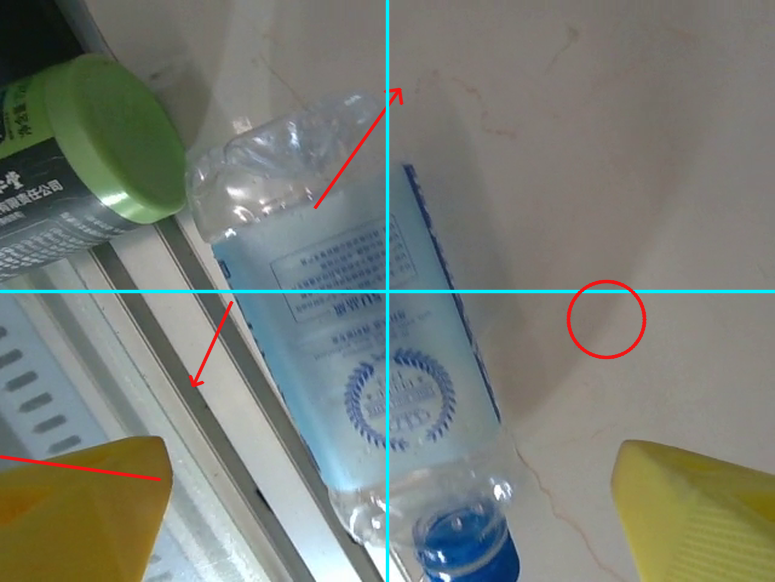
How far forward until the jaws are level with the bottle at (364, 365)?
The fingertips would draw even with the bottle at (364, 365) after a forward move of 3.0 cm.
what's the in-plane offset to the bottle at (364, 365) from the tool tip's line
To aim the arm at the bottle at (364, 365), jog it 0.7 cm left and 0.2 cm up.
